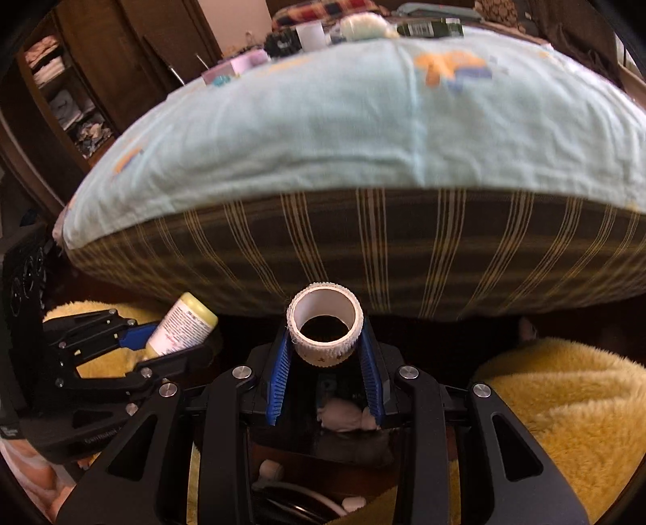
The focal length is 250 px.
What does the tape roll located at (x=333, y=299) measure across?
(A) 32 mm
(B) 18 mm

A

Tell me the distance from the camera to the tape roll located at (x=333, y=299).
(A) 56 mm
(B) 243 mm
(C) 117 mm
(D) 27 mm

C

